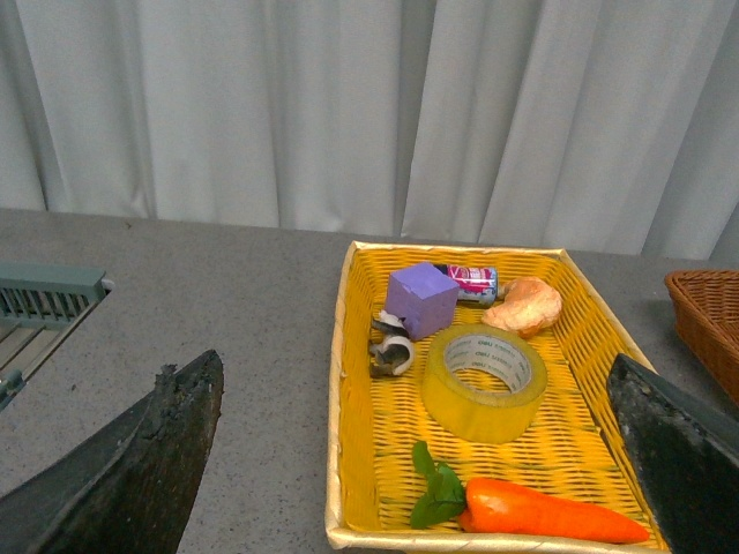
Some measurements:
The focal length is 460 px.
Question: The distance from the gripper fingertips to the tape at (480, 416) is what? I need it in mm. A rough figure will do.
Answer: My estimate: 321 mm.

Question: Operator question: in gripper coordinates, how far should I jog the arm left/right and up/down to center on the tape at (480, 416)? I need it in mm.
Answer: Go 87 mm right and 230 mm down.

